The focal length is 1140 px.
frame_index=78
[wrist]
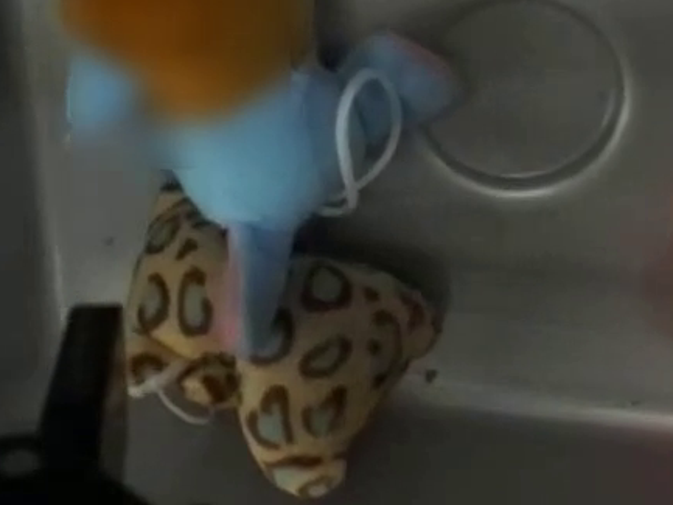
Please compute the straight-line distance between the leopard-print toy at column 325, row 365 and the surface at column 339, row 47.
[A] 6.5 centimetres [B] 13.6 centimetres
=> [A]
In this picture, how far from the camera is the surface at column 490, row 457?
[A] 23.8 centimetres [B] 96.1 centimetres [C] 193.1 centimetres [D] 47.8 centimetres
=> [A]
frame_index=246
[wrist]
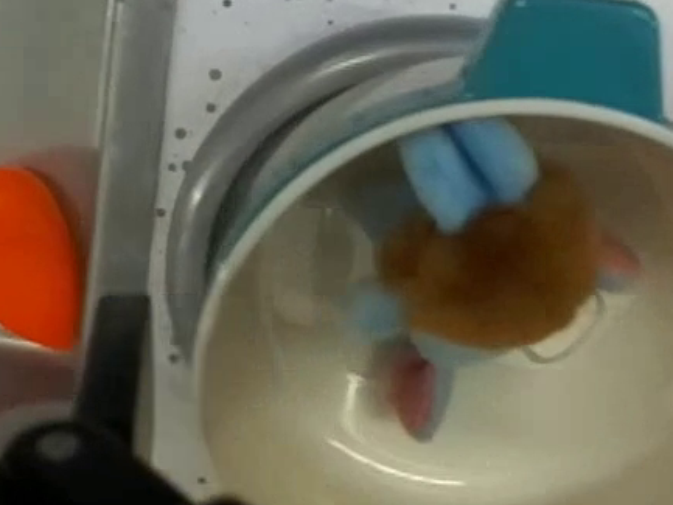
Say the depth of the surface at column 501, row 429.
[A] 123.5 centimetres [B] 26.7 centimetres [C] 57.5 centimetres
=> [B]
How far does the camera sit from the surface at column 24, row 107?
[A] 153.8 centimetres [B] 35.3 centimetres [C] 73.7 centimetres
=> [B]
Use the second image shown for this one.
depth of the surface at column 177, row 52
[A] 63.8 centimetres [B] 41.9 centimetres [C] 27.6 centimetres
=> [C]
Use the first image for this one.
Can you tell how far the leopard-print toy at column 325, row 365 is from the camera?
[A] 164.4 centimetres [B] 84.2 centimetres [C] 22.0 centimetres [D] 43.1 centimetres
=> [C]
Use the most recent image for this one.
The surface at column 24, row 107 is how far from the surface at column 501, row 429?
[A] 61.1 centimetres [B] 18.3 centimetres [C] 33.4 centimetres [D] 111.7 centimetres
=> [B]
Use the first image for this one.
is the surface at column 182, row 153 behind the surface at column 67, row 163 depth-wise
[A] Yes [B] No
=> [B]
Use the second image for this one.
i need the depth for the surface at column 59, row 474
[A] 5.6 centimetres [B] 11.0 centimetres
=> [B]
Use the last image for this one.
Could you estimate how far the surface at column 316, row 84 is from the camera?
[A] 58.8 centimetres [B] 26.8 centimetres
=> [B]
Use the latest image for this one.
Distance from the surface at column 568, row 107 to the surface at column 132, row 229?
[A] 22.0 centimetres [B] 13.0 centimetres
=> [B]
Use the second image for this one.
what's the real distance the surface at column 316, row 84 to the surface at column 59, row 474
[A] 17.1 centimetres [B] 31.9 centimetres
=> [A]
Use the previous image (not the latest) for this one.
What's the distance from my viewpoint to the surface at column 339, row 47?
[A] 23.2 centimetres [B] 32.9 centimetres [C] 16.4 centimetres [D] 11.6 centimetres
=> [A]
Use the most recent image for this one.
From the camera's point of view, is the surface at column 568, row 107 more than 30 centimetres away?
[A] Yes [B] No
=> [B]
